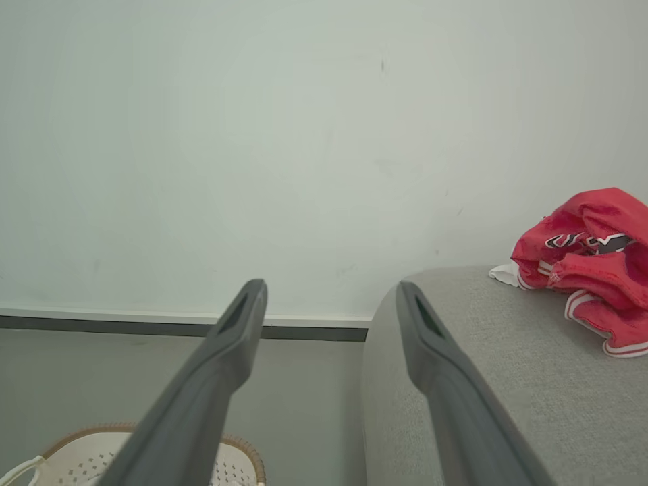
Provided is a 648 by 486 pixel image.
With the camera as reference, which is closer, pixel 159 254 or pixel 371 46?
pixel 371 46

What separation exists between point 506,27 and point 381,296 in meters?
0.550

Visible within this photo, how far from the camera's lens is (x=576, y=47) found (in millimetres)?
537

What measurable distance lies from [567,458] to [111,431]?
0.524 meters

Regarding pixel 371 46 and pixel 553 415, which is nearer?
pixel 553 415

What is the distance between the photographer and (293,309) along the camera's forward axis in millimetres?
785

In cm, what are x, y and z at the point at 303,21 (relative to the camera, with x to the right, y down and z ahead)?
(-3.3, -35.6, 55.1)

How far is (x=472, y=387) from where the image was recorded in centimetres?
6.6

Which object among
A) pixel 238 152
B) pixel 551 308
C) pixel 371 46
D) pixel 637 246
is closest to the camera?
pixel 637 246

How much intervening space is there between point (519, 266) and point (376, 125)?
36.4cm

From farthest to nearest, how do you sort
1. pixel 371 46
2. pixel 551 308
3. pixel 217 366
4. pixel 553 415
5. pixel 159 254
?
pixel 159 254
pixel 371 46
pixel 551 308
pixel 553 415
pixel 217 366

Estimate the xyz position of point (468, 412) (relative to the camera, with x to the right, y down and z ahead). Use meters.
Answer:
(0.029, 0.033, 0.061)

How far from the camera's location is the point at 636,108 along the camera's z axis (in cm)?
56.4

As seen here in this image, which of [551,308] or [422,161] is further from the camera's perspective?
[422,161]

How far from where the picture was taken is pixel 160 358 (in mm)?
758

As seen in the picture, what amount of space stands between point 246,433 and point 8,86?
77.2 centimetres

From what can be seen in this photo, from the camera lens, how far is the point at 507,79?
0.563 metres

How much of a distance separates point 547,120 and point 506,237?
0.230m

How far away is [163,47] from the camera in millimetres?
575

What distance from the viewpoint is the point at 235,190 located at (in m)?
0.671

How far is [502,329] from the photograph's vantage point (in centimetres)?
31.6

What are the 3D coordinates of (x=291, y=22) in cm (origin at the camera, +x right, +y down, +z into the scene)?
(-5.3, -35.5, 55.2)

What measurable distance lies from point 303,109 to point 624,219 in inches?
19.56
